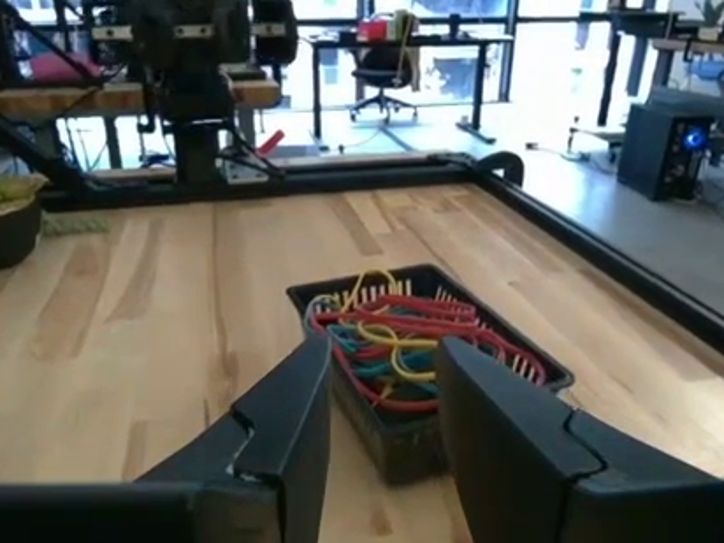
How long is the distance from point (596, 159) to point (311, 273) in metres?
3.99

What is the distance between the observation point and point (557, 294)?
1.629 feet

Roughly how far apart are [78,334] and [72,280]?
0.342 feet

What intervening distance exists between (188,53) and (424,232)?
0.29 m

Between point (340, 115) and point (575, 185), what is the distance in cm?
189.2

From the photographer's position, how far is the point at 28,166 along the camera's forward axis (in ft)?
2.19

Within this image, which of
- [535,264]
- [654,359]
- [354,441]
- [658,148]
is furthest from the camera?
[658,148]

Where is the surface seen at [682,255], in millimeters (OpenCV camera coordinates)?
(1466, -72, 2669)

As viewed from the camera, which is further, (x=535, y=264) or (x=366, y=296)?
(x=535, y=264)

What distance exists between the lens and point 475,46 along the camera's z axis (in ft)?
14.47

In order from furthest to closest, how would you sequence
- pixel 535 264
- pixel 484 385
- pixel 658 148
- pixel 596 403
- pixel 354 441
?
pixel 658 148, pixel 535 264, pixel 596 403, pixel 354 441, pixel 484 385

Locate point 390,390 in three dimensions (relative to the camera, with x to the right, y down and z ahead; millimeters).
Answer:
(15, 61, 296)

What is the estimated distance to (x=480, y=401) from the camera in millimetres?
85

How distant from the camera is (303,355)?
95 mm

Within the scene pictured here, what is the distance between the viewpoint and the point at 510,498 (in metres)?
0.08

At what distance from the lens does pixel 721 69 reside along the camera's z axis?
358.6cm

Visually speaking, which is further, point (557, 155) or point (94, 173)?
point (557, 155)

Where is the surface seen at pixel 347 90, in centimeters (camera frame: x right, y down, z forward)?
(-12.1, -141.6, 449.8)

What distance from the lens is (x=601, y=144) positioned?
419.9 centimetres

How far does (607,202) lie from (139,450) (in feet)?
11.19

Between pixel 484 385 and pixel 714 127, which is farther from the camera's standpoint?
pixel 714 127

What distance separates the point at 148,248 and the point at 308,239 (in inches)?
6.44

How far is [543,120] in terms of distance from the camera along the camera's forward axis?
460.0cm
